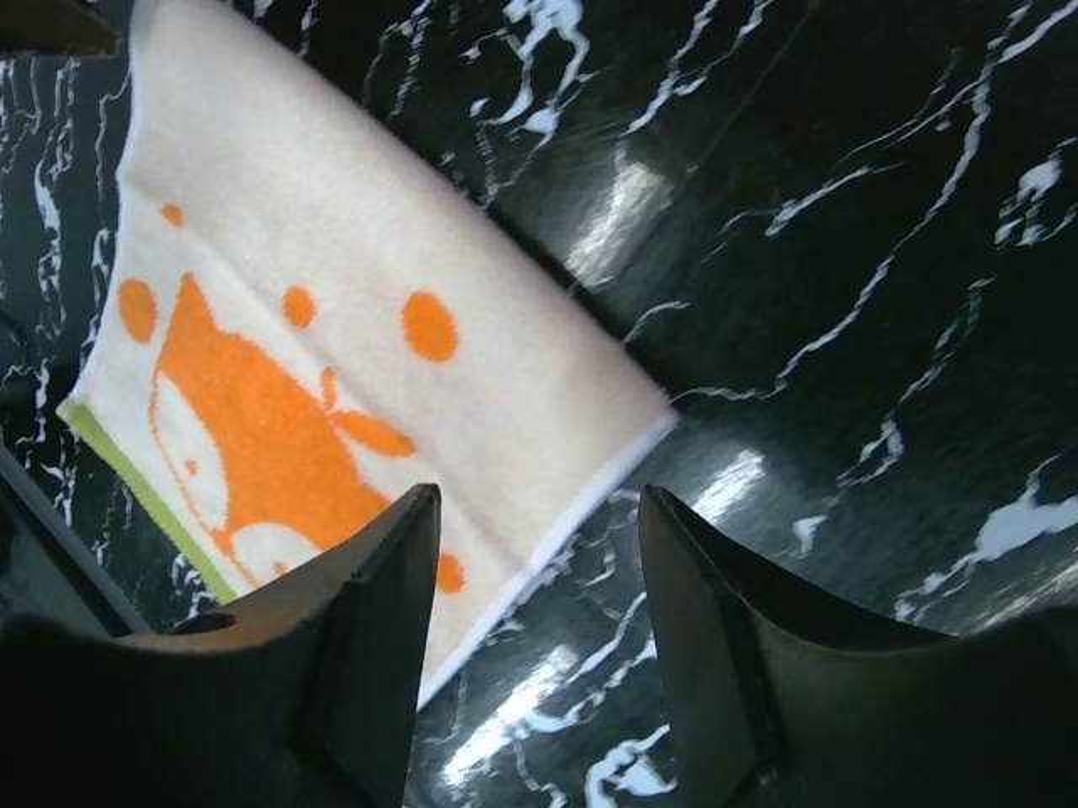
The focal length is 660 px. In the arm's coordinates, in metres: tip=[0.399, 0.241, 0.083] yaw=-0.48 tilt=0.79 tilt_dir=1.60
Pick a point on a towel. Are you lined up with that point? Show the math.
Towel: pixel (327, 340)
Spot straight below the gripper: (628, 438)
Error right in the picture ≈ -0.123 m
Error up in the picture ≈ 0.025 m
Picture right, in the arm's axes = (cos(yaw), sin(yaw)) = (cos(-0.48), sin(-0.48)) = (0.887, -0.462)
Picture up, in the arm's axes = (-sin(yaw), cos(yaw)) = (0.462, 0.887)
Move = error right × picture right + error up × picture up = -0.123 × (0.887, -0.462) + 0.025 × (0.462, 0.887) = (-0.098, 0.079) m
Target = tip + move = (0.399, 0.241) + (-0.098, 0.079) = (0.301, 0.320) m
Distance to move = √((-0.098)² + 0.079²) = 0.126 m
Lined up (within 0.02 m)? 0.126 ≥ 0.02, so no
